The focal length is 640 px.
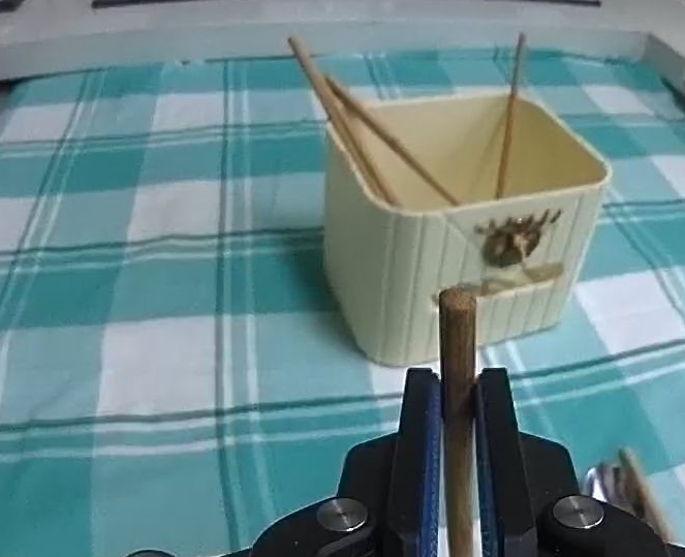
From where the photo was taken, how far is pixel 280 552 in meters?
0.075

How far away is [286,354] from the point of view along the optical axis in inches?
16.27

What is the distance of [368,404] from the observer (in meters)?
0.386

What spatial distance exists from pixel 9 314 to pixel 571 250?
0.396 metres

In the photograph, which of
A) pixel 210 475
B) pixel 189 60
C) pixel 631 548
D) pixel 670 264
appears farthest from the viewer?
pixel 189 60

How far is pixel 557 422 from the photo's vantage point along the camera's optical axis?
0.375 metres

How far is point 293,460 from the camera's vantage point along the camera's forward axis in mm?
355

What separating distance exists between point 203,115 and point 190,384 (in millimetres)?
348

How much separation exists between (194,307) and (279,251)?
0.278ft

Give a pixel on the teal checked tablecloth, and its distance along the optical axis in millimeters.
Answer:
(126,286), 453 millimeters

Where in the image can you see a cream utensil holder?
[457,245]

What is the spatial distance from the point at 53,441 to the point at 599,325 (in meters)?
0.380

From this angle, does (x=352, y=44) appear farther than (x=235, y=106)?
Yes

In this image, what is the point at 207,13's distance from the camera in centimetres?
72.8

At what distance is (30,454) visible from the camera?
0.344 metres

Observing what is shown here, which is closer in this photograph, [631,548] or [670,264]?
[631,548]

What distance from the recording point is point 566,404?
0.385 metres

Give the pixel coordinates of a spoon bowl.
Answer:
(596,480)

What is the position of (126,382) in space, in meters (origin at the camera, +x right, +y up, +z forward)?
(-0.139, -0.067, 0.389)

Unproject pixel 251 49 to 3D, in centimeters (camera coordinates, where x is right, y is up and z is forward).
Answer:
(-11.6, 27.3, 73.2)
